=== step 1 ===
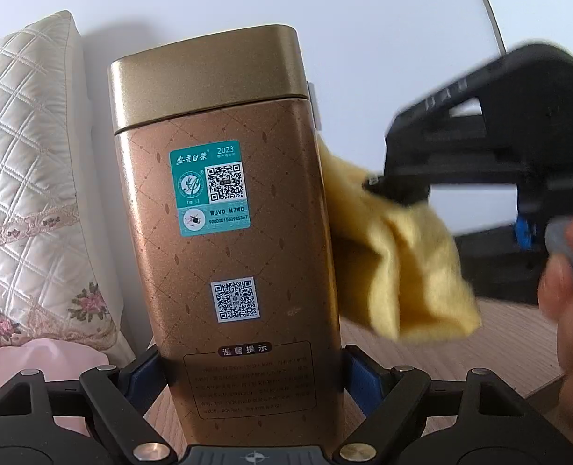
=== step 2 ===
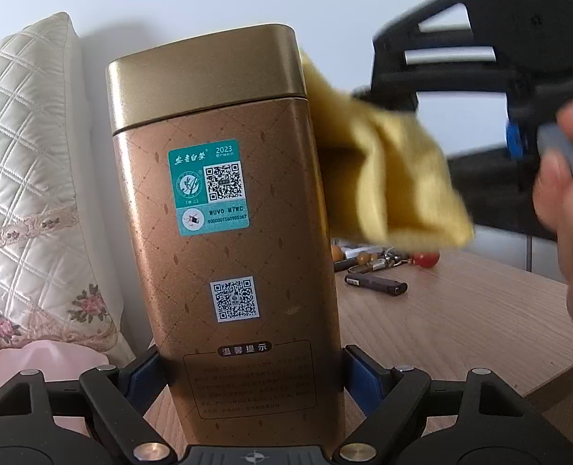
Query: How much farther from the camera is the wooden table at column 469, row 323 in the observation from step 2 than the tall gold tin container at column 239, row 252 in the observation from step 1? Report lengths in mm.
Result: 193 millimetres
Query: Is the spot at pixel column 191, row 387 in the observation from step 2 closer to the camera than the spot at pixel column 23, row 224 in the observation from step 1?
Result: yes
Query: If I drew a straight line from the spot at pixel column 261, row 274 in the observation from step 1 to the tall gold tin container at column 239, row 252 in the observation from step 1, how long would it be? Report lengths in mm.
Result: approximately 9 millimetres
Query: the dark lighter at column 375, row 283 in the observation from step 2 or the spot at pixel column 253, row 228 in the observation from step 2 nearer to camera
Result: the spot at pixel column 253, row 228 in the observation from step 2
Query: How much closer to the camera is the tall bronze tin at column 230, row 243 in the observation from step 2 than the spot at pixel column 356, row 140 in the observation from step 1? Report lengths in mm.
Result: 527 millimetres
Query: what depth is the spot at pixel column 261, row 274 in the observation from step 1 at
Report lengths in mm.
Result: approximately 108 millimetres
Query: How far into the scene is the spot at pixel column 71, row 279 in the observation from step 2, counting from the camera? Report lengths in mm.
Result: approximately 468 millimetres
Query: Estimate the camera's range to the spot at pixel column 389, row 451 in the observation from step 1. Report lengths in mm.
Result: approximately 61 millimetres
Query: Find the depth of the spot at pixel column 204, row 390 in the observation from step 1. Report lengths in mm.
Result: approximately 111 millimetres
